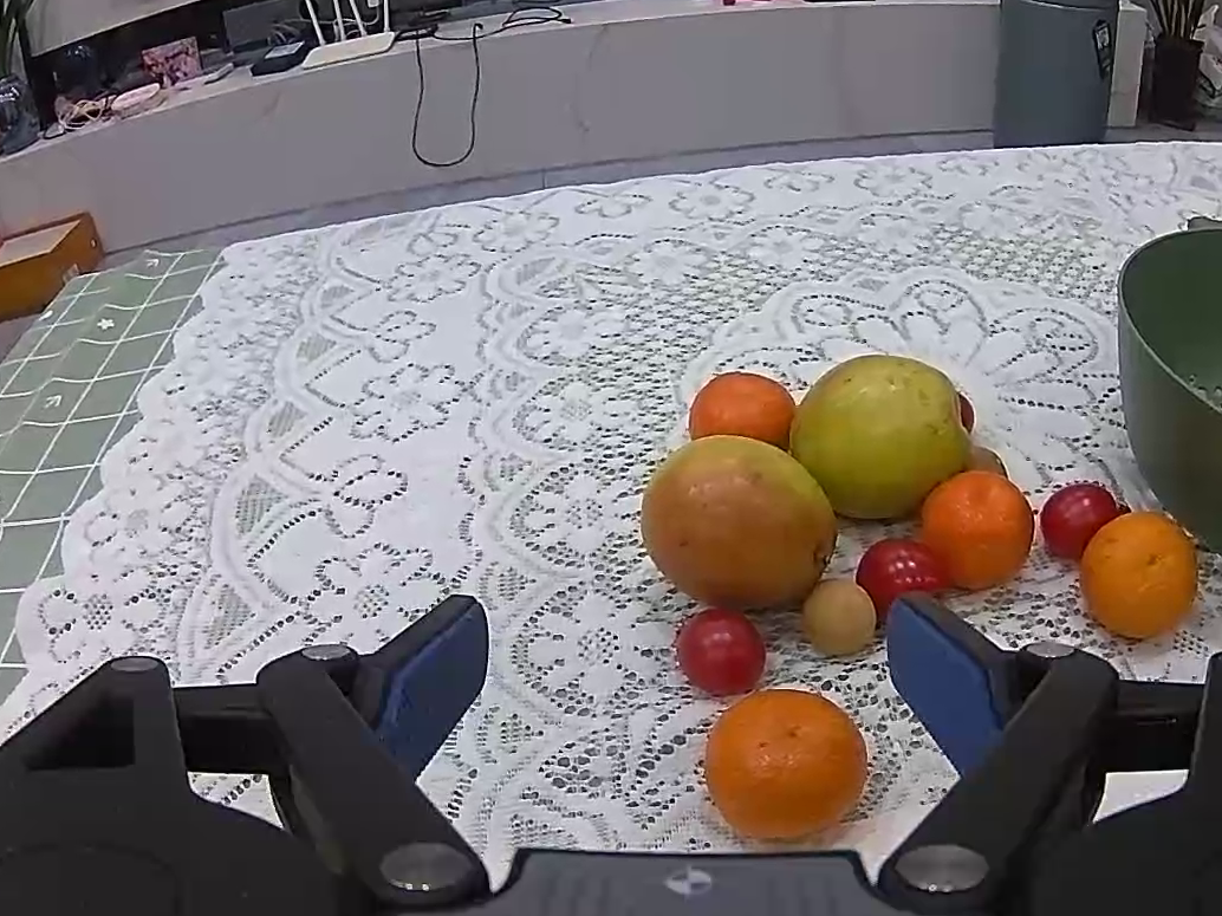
Width across the small tan fruit, please. Width-wise, the small tan fruit comes in at 2.6 centimetres.
Which is more close to camera, the green checked cloth or the small tan fruit? Of the green checked cloth and the small tan fruit, the lower depth value goes to the small tan fruit.
